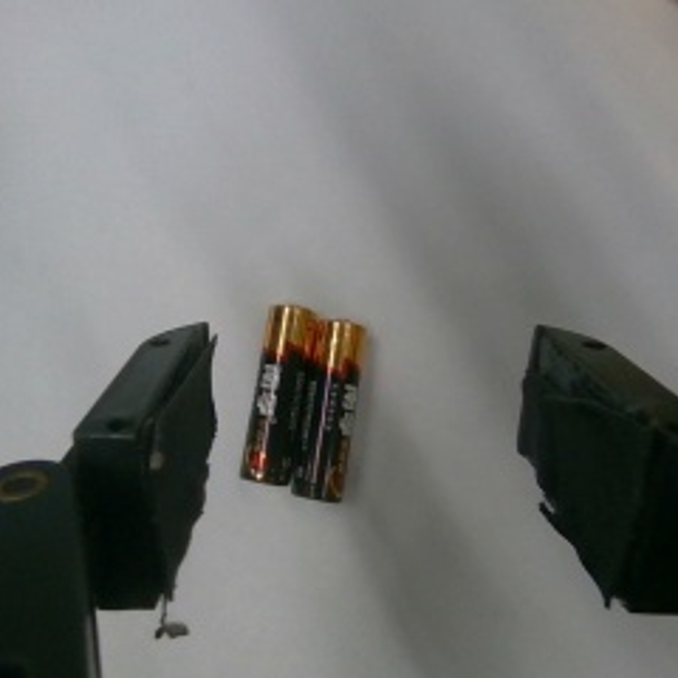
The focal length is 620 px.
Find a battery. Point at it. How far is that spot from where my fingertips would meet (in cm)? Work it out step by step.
Where the fingertips would meet: pixel (355, 374), depth ≈ 11.2 cm
Battery: pixel (275, 411), depth ≈ 16.6 cm
Ahead = object depth − fingertip depth = 16.6 − 11.2 = 5.4 cm
Right of the fingertips ≈ -1.7 cm
Down from the fingertips ≈ 1.3 cm
Distance = √(ahead² + right² + down²) = √(5.4² + (-1.7)² + 1.3²) = 5.8 cm
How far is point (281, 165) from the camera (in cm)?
19.3
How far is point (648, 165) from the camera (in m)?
0.19
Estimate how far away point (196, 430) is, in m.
0.09
